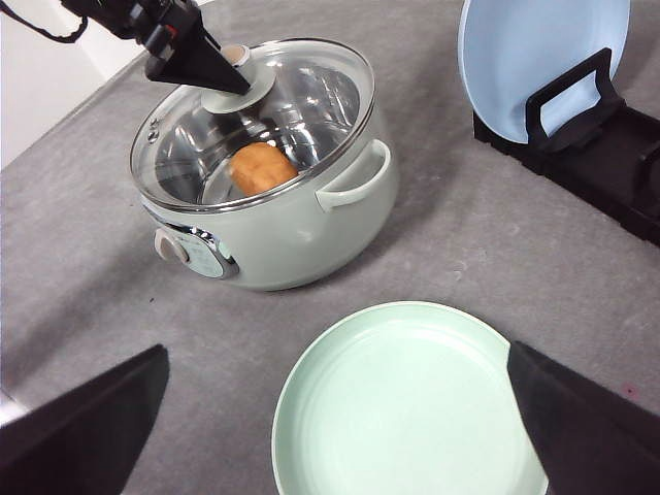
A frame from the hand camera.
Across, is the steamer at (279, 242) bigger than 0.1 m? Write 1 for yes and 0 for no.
1
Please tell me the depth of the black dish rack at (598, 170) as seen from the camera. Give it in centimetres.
Around 45.4 cm.
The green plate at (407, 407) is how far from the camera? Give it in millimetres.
Around 364 mm.
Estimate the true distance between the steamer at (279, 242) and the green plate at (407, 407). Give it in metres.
Around 0.168 m.
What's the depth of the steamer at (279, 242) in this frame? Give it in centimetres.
Around 39.3 cm.
